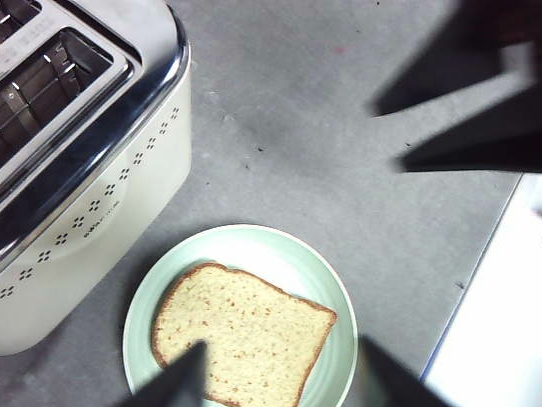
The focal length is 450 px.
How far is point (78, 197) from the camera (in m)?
0.252
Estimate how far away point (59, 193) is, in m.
0.239
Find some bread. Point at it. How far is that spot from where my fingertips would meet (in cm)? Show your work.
Where the fingertips would meet: at (286, 349), depth ≈ 12.3 cm
Bread: at (266, 335), depth ≈ 39.0 cm
Forward = object depth - fingertip depth = 39.0 - 12.3 = 26.7 cm
Right of the fingertips ≈ -1.6 cm
Down from the fingertips ≈ 5.2 cm
Distance = sqrt(forward^2 + right^2 + down^2) = sqrt(26.7^2 + (-1.6)^2 + 5.2^2) = 27.2 cm
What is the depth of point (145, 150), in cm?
28.9
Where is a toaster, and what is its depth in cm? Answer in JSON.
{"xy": [74, 125], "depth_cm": 24.9}
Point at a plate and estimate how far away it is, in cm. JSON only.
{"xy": [268, 252], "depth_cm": 43.5}
